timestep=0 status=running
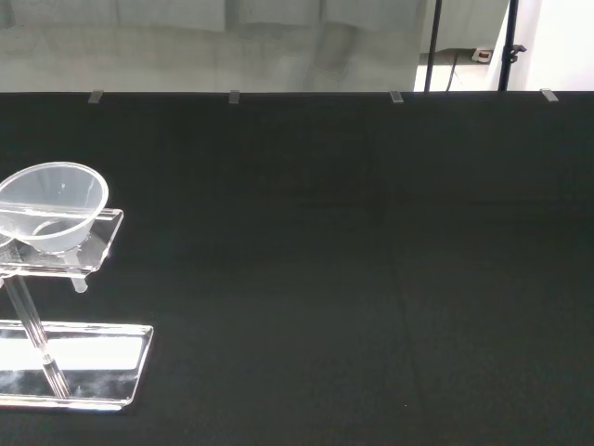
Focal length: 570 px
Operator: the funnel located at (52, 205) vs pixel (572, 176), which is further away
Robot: pixel (572, 176)
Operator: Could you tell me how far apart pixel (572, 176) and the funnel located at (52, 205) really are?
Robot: 734 mm
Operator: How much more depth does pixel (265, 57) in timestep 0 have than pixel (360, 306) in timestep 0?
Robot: 528 mm
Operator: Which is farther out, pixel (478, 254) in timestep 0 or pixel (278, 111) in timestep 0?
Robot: pixel (278, 111) in timestep 0
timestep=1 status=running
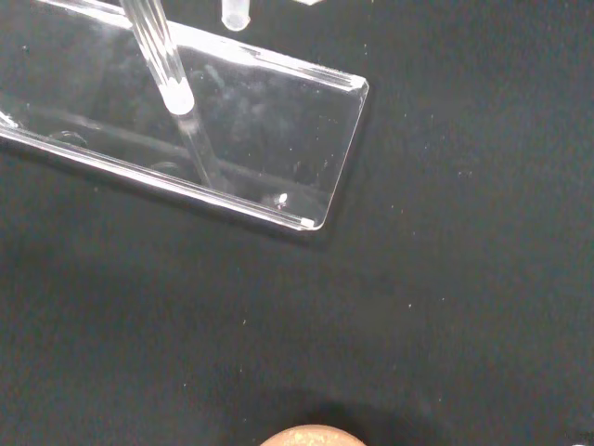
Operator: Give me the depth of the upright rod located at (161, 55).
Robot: 270 mm
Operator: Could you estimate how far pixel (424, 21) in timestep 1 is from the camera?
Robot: 344 mm
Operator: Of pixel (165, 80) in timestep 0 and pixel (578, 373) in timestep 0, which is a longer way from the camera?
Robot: pixel (165, 80) in timestep 0
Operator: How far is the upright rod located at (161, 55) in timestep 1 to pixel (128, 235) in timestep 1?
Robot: 96 mm
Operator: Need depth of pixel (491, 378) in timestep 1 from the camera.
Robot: 282 mm
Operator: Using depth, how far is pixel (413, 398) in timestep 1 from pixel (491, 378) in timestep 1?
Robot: 40 mm
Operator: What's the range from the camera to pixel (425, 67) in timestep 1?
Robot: 335 mm
